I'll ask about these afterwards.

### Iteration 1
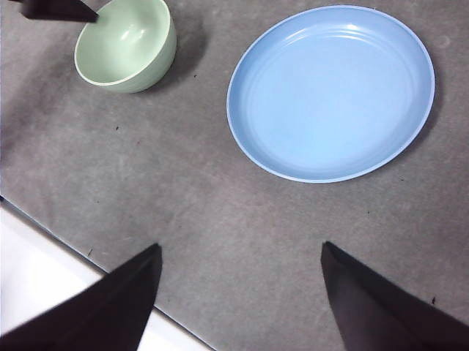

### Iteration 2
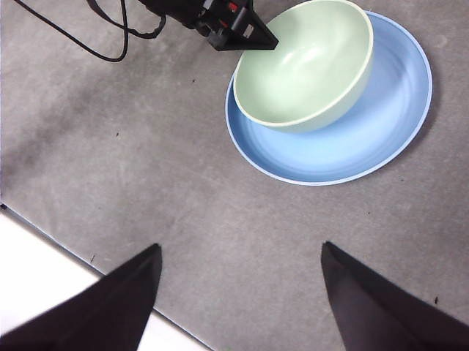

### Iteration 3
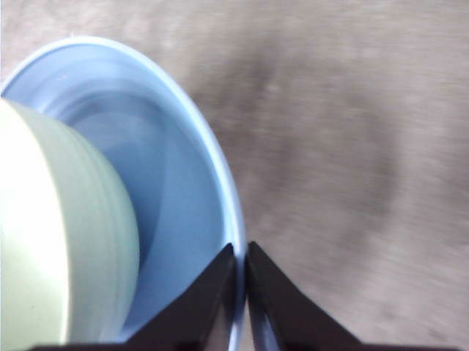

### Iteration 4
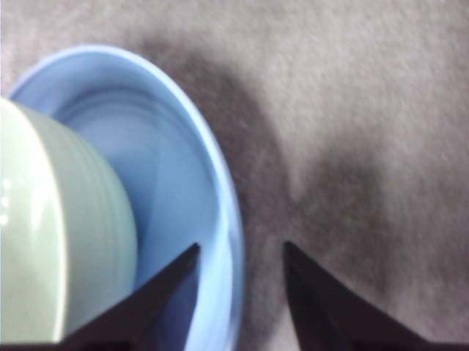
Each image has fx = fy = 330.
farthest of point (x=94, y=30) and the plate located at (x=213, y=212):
point (x=94, y=30)
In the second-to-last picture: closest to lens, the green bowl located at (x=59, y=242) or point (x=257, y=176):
green bowl located at (x=59, y=242)
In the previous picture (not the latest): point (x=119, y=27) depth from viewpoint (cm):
36.6
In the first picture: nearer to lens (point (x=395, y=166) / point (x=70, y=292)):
point (x=395, y=166)
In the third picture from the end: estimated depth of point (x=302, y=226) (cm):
32.0
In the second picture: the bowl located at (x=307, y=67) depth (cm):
35.9
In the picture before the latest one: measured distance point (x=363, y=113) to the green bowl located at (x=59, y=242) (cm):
18.5
